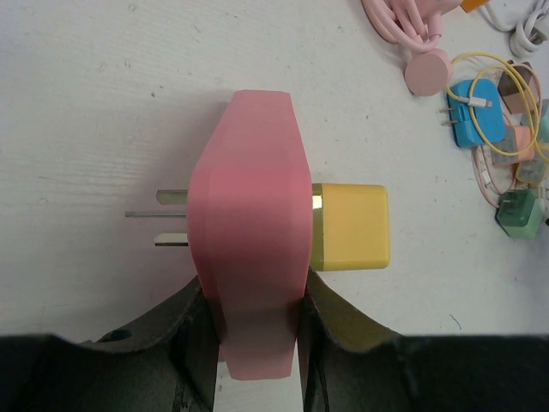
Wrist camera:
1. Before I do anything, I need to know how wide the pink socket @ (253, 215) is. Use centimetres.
around 2.9 centimetres
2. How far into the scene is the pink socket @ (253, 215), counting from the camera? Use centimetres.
around 7.8 centimetres
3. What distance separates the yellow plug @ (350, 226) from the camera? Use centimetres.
around 15.2 centimetres
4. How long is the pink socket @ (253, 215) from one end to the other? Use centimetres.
around 13.4 centimetres
